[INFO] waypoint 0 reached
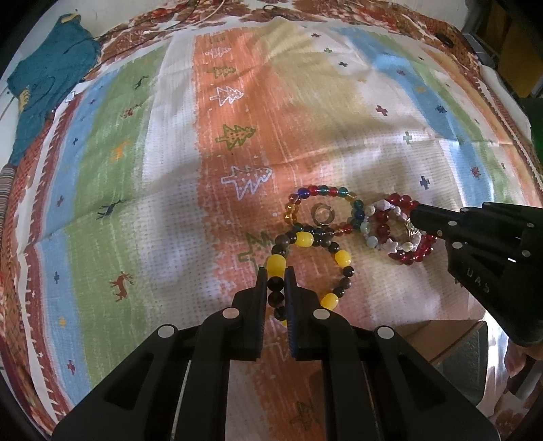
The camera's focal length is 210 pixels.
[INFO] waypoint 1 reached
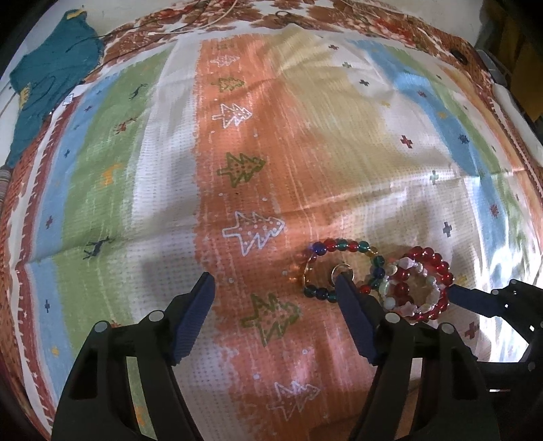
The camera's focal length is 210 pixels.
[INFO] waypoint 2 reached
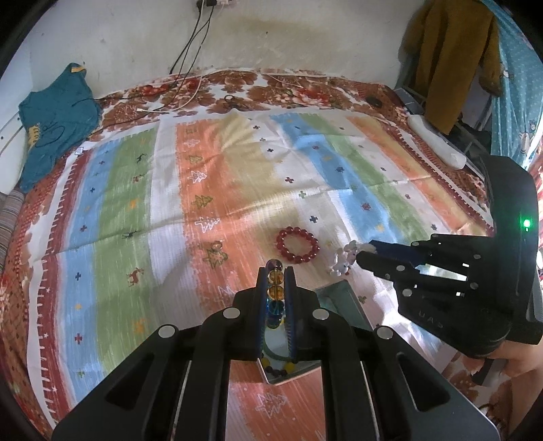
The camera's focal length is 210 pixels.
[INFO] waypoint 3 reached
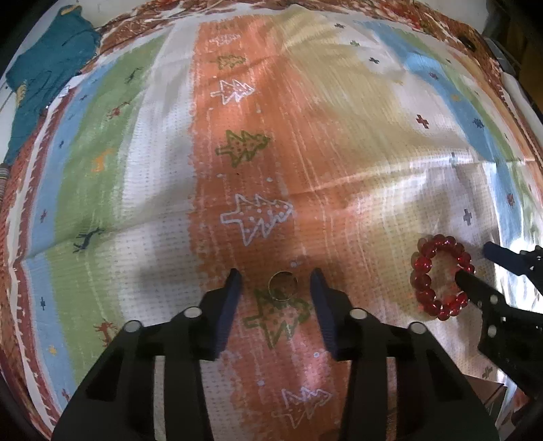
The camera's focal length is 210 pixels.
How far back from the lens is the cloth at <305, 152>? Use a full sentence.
The distance between the lens and the cloth at <305, 152> is 14.7 cm.
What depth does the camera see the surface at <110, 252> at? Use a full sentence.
The distance between the lens and the surface at <110, 252> is 11.2 cm.
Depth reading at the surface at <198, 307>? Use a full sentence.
From where the picture was taken, the surface at <198, 307> is about 8.0 cm away.
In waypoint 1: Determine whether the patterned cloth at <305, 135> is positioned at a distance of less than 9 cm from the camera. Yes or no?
no
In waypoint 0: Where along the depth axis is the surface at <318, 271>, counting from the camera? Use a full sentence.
The photo places the surface at <318, 271> at a depth of 16.3 cm.
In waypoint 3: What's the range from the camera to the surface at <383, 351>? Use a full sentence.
The range from the camera to the surface at <383, 351> is 5.4 cm.
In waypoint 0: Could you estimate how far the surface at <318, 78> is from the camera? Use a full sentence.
The camera is separated from the surface at <318, 78> by 23.2 cm.
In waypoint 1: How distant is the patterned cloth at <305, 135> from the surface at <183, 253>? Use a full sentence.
Going straight from the surface at <183, 253> to the patterned cloth at <305, 135> covers 15.1 cm.
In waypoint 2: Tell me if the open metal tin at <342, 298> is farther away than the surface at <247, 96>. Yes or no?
no
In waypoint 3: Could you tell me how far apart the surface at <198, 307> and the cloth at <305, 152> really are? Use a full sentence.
The direct distance between the surface at <198, 307> and the cloth at <305, 152> works out to 12.4 cm.
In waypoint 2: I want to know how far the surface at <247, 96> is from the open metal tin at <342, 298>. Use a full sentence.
The segment joining the surface at <247, 96> and the open metal tin at <342, 298> has a length of 76.3 cm.
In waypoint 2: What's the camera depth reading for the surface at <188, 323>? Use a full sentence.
Looking through the camera, the surface at <188, 323> is about 23.9 cm away.
